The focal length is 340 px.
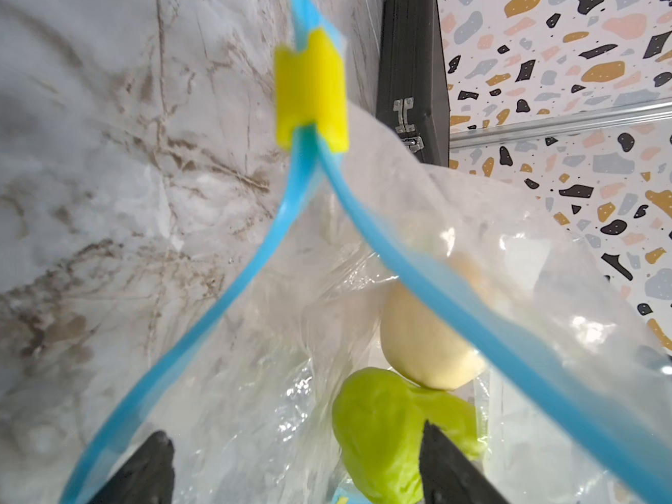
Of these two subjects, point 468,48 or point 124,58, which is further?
point 468,48

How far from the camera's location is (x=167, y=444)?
0.088 meters

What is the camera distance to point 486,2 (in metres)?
0.562

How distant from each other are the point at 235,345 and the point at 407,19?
0.445 meters

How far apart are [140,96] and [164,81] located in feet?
0.047

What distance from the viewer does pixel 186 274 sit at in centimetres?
14.2

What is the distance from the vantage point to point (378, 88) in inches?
17.37

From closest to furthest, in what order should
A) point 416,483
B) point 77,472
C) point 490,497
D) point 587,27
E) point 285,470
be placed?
point 490,497 < point 77,472 < point 416,483 < point 285,470 < point 587,27

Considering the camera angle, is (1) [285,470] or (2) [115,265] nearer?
(2) [115,265]

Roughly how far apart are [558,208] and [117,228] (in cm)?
89.9

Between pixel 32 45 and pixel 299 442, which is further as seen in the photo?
pixel 299 442

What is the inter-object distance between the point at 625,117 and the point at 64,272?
999 mm

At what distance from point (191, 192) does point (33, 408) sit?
0.293 feet

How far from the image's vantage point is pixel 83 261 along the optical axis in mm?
100

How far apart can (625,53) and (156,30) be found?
2.637 ft

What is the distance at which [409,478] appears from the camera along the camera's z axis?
0.180m

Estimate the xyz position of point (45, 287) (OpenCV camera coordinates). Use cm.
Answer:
(-8.4, 1.0, 9.0)

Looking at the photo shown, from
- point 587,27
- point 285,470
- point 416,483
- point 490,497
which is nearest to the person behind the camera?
point 490,497

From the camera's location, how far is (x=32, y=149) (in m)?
0.087

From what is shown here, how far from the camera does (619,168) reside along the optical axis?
787 mm

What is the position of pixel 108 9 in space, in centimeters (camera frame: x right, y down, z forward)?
(-7.7, -7.7, 10.8)

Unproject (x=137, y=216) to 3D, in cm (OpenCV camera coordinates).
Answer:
(-7.4, -1.2, 11.9)

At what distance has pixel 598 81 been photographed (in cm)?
71.4
